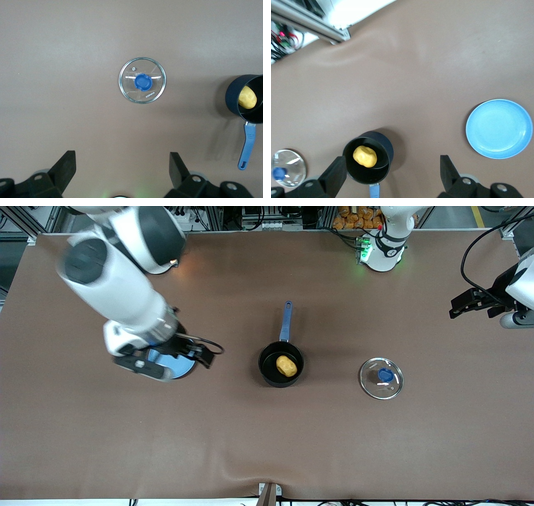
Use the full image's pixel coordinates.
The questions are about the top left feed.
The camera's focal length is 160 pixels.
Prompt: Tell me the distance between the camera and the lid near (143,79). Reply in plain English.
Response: Maybe 54.3 cm.

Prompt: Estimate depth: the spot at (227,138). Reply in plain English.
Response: It's 64.6 cm away.

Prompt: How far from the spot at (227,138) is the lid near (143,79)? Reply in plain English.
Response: approx 43.1 cm

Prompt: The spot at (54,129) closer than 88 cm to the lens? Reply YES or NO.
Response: YES.

